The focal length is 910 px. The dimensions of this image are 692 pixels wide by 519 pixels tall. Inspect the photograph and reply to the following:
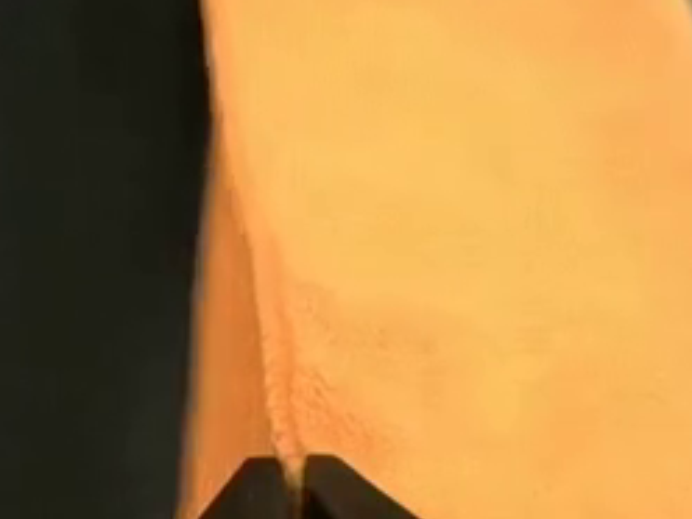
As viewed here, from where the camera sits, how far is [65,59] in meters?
0.28

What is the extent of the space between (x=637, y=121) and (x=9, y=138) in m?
0.17

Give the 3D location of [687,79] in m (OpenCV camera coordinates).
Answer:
(0.094, -0.049, 0.275)

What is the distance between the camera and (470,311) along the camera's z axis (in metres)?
0.20

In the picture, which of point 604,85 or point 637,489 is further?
point 604,85

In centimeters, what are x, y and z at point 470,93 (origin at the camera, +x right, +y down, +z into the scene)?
(3.2, -4.4, 25.7)

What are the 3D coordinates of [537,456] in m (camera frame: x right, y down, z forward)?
(0.036, 0.038, 0.180)

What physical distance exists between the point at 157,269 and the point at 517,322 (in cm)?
8.8

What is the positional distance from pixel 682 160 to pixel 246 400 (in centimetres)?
13.2

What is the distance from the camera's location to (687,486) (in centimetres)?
18.4

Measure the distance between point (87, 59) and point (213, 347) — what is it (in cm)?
11.9

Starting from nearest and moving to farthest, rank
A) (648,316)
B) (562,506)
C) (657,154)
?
(562,506) < (648,316) < (657,154)

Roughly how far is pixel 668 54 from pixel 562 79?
1.44 inches

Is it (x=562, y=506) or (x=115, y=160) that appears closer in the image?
(x=562, y=506)

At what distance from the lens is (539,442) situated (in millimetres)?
182

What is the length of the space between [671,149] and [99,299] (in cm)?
15.3

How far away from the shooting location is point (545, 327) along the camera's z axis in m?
0.20

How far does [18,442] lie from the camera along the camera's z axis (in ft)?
0.62

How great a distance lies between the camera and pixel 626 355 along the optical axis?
7.95 inches

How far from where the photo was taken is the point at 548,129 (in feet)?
0.82

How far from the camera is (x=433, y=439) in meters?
0.18

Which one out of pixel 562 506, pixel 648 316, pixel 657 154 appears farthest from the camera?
pixel 657 154

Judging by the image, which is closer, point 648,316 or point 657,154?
point 648,316
